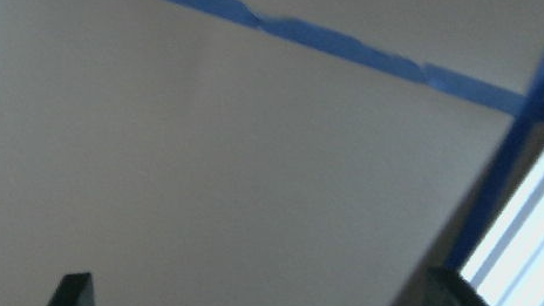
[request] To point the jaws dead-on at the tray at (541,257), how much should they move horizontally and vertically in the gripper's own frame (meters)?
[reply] 0.136 to the right, then 0.030 down
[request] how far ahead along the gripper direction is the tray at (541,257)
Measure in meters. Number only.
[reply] 0.086
